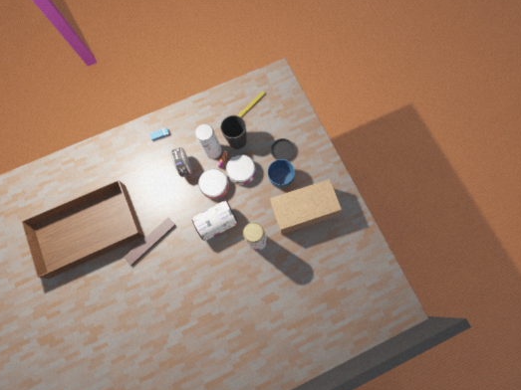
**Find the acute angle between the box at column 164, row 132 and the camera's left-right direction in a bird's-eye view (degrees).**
21

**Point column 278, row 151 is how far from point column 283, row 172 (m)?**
0.069

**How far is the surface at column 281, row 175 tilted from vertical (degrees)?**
90

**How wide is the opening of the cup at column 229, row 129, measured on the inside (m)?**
0.068

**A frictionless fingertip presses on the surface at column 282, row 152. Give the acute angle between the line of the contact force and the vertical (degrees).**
2

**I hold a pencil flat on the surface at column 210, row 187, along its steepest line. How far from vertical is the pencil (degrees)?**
90

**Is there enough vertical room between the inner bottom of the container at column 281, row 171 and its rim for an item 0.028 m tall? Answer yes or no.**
Yes.

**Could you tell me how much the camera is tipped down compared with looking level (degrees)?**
73

